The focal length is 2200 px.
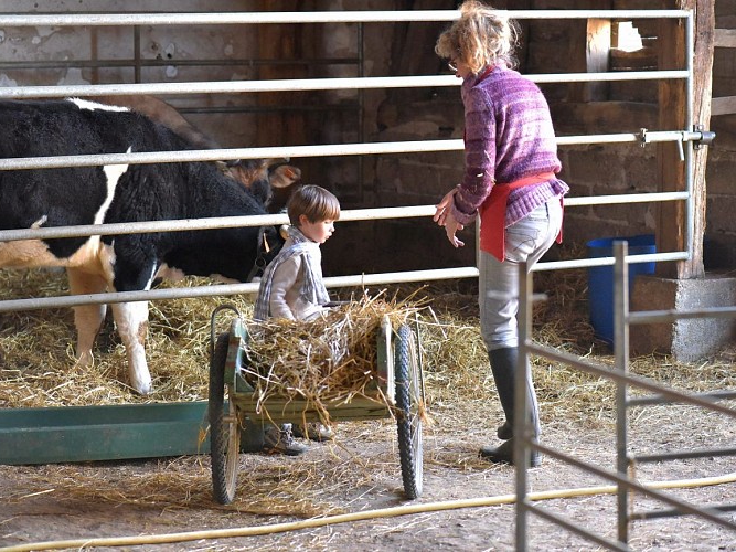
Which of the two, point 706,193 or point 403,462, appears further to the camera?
point 706,193

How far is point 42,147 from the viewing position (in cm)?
1075

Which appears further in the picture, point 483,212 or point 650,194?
point 650,194

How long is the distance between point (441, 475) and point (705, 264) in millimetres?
5366

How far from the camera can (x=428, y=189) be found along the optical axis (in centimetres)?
1869

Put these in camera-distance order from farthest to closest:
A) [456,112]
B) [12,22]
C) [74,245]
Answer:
[456,112]
[74,245]
[12,22]

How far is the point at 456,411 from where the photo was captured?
405 inches

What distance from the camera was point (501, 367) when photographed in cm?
820

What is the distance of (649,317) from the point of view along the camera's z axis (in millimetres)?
4803

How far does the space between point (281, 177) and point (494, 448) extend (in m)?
4.34

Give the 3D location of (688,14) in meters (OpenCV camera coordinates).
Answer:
(1.68, -1.37, 11.51)

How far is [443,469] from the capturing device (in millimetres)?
8515

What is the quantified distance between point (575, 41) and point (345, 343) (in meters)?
8.31

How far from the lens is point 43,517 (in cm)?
740

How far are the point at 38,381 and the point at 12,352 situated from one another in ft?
3.67

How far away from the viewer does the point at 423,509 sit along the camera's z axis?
7457 millimetres

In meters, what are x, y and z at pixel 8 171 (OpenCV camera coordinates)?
(-1.74, -0.51, 10.64)

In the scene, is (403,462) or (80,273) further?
(80,273)

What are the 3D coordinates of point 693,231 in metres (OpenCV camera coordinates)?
(1.77, -0.24, 11.96)

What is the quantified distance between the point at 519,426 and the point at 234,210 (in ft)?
23.2

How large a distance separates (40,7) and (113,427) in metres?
9.73

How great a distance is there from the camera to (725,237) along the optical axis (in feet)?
43.5

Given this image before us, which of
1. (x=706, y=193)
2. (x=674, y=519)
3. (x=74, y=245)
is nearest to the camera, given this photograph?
(x=674, y=519)
